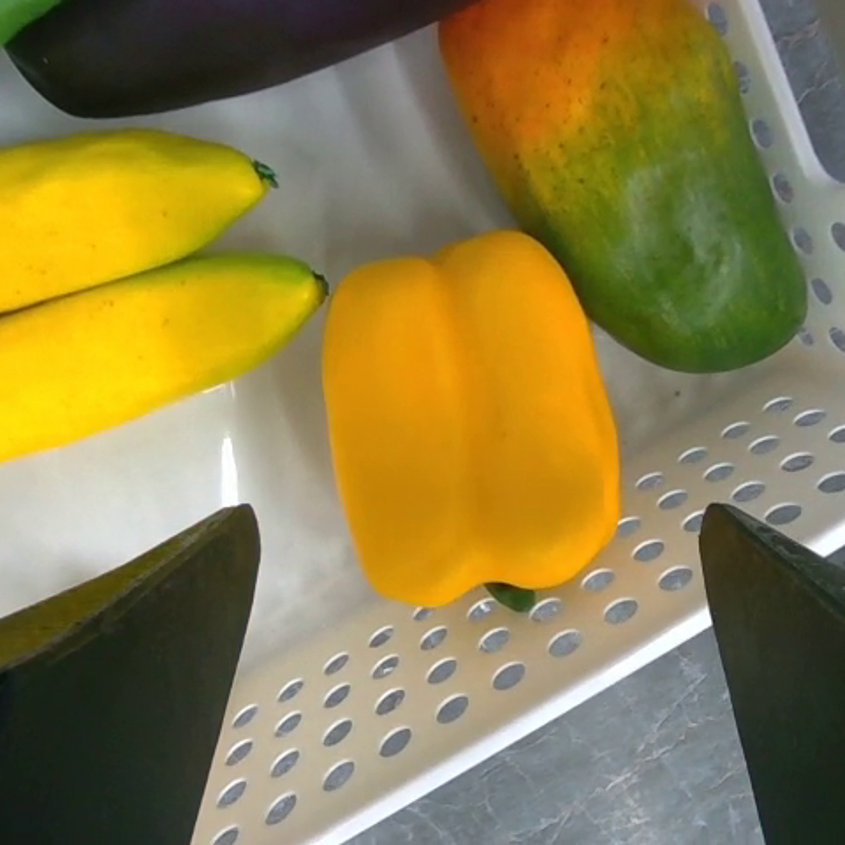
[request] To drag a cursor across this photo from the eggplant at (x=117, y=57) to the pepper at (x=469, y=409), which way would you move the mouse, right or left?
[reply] right
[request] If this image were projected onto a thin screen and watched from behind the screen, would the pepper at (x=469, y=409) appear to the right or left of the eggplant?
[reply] left
